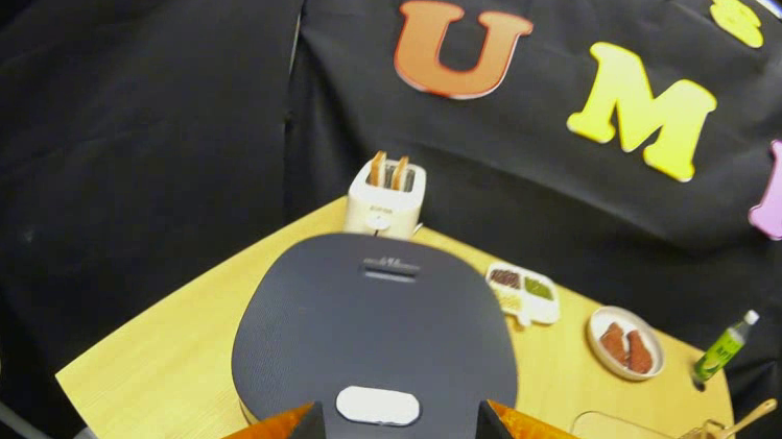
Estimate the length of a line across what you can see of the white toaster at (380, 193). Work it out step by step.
True span ~ 11.2 cm
Endpoints: (349, 189), (422, 200)
Apparent span = sqrt((422 - 349)**2 + (200 - 189)**2) = 74 px
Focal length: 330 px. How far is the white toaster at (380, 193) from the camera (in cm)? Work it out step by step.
Depth = focal length * true span / apparent span = 330 * 11.2 / 74 = 49.9 cm
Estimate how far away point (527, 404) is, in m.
0.393
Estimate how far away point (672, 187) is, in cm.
58.2
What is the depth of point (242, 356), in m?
0.182
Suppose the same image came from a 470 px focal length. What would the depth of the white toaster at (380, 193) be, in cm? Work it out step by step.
Depth = focal length * true span / apparent span = 470 * 11.2 / 74 = 71.1 cm
